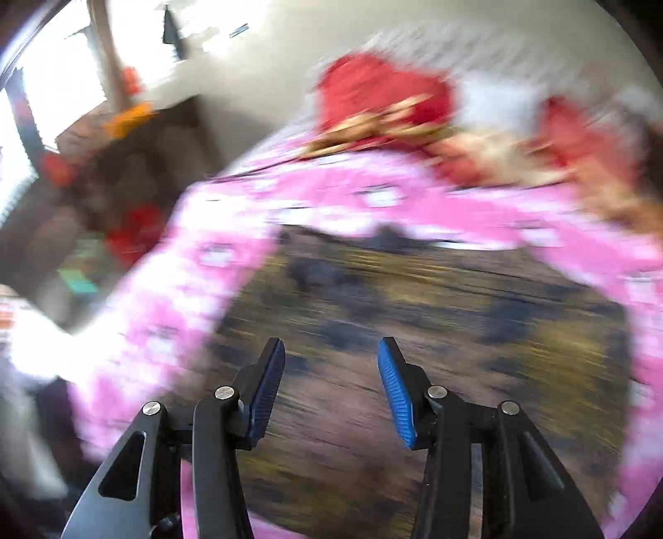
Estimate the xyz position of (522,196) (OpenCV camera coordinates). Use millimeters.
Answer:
(237, -102, 241)

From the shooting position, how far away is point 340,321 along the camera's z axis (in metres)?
0.23

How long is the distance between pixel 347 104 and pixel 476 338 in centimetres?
70.2

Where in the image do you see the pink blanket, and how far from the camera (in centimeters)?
(207, 265), 30.8 centimeters

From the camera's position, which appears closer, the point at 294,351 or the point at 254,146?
the point at 294,351

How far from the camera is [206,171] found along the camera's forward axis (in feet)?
5.54

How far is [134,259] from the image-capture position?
1173mm

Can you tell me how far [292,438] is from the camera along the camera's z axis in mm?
173

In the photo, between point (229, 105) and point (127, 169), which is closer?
point (127, 169)

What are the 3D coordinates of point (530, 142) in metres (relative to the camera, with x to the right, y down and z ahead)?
(0.343, -0.236, 0.293)

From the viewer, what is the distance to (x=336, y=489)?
143 millimetres

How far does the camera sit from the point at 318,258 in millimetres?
267

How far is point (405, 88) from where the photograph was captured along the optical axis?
20.32 inches

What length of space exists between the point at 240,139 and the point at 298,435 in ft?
5.69

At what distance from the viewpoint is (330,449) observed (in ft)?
0.53

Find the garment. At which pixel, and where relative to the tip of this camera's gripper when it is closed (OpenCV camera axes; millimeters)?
(414, 299), offset (71, -19, 85)

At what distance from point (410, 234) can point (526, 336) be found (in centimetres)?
14.5

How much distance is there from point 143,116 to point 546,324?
1.79 meters

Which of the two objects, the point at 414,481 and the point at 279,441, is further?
the point at 279,441
